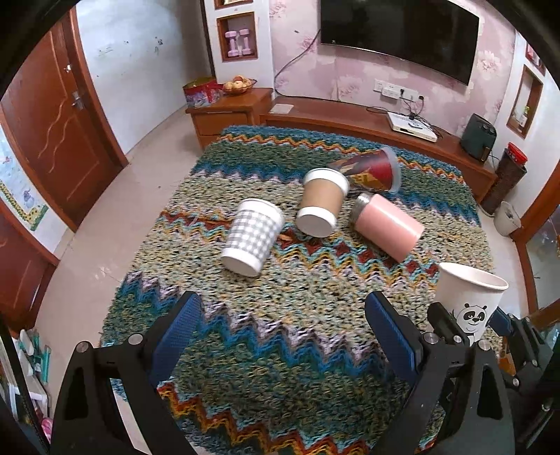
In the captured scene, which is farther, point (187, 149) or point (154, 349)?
point (187, 149)

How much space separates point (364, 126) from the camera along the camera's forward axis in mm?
1113

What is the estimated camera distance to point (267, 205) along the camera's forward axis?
10.89 inches

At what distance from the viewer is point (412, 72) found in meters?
0.945

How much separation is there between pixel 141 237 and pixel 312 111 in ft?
4.467

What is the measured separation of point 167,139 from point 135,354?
92.82 inches

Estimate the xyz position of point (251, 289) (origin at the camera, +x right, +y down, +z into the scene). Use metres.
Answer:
(-0.039, 0.073, 0.277)

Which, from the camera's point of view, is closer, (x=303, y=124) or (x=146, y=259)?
(x=146, y=259)

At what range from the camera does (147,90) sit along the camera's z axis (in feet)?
5.194

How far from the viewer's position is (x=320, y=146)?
18.16 inches

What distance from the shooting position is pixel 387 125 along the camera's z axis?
3.732ft

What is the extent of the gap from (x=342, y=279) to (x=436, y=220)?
0.759ft

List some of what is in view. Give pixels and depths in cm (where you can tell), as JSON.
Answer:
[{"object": "brown door", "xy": [52, 122]}, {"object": "red patterned cup", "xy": [370, 170], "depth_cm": 31.7}, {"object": "colourful zigzag knitted cloth", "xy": [280, 308], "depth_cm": 26.1}, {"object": "grey checked cup", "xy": [252, 236], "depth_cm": 25.7}, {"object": "brown sleeved cup", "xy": [322, 201], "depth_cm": 28.0}, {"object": "side cabinet", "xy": [228, 112], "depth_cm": 112.6}]

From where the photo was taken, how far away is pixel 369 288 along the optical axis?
0.268m

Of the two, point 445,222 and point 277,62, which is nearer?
point 445,222

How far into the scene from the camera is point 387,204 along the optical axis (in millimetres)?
271

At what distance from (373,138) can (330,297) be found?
1.183 m

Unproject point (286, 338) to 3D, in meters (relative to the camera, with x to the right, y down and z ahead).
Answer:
(0.007, 0.126, 0.240)
